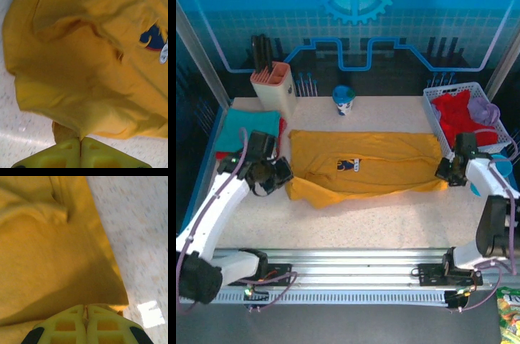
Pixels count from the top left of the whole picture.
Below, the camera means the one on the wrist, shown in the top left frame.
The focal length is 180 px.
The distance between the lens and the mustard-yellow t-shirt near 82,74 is 27 cm.
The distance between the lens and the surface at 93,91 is 28 cm.
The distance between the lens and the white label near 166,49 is 34 cm.
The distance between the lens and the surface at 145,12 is 28 cm.
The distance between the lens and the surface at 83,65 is 27 cm.
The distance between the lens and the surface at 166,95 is 36 cm.
